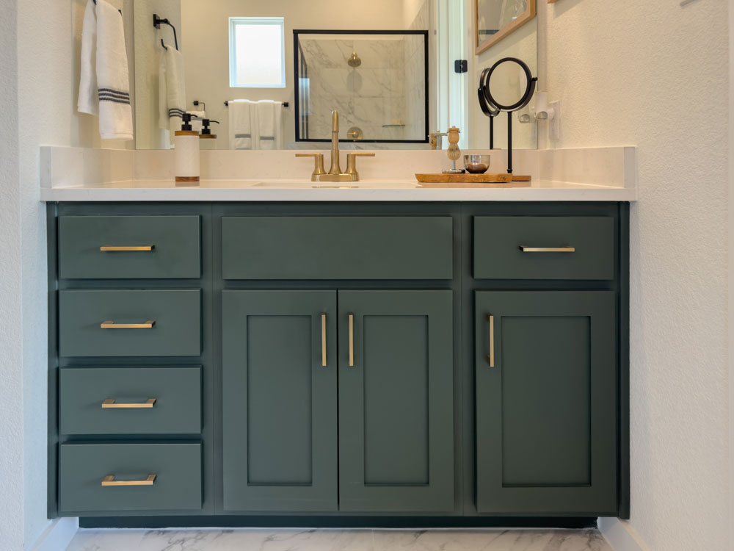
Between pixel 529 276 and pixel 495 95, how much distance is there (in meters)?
0.87

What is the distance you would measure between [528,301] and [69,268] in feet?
3.61

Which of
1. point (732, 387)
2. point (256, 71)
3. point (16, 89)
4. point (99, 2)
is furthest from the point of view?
point (256, 71)

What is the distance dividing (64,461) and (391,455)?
791 millimetres

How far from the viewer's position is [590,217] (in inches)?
66.0

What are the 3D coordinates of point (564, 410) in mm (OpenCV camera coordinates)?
(481, 329, 1713)

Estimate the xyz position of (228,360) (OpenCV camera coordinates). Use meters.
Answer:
(-0.34, 0.21, 1.71)

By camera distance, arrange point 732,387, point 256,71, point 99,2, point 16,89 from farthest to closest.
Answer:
1. point 256,71
2. point 99,2
3. point 16,89
4. point 732,387

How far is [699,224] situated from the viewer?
1350 mm

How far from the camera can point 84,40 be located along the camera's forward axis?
185cm

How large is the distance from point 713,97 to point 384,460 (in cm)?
107

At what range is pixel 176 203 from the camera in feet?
5.51

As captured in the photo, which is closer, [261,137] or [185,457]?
[185,457]

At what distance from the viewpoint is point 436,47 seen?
2287mm

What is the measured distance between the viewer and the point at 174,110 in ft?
7.51

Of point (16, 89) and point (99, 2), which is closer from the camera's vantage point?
point (16, 89)

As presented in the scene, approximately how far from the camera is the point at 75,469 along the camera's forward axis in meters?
1.70

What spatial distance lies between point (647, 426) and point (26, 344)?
1.42 metres

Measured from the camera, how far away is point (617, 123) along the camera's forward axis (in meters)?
1.71

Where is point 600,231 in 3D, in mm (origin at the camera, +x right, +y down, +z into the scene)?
(560, -106, 1681)

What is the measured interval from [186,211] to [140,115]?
77 cm

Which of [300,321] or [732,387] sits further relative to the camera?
[300,321]

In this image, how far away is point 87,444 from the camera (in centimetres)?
170
